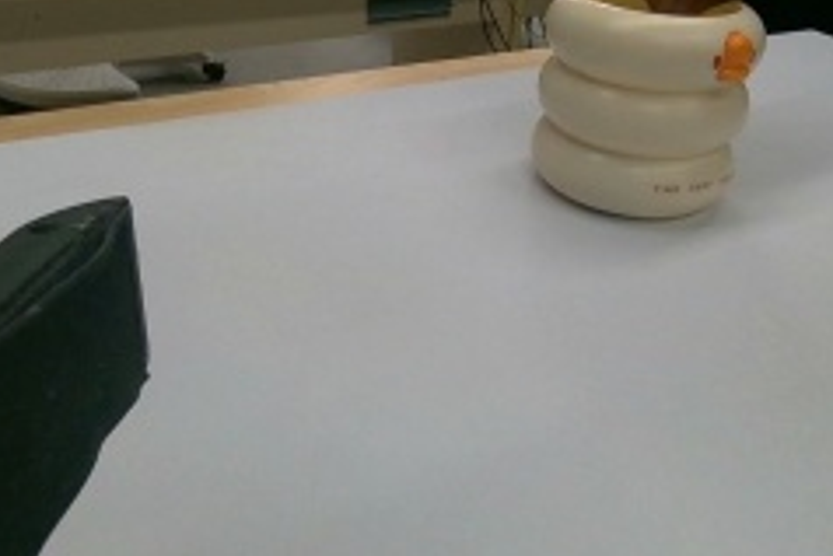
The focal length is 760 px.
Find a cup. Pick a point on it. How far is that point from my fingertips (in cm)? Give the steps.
Where the fingertips would meet: pixel (489, 222), depth: about 11.2 cm
Cup: pixel (642, 99), depth: about 34.2 cm
Ahead = object depth - fingertip depth = 34.2 - 11.2 = 23.0 cm
Right of the fingertips: about 9.1 cm
Down from the fingertips: about -4.2 cm
Total distance = sqrt(ahead^2 + right^2 + down^2) = sqrt(23.0^2 + 9.1^2 + (-4.2)^2) = 25.1 cm
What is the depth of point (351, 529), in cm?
20.7
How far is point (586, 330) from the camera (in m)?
0.29
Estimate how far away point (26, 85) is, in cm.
183.4
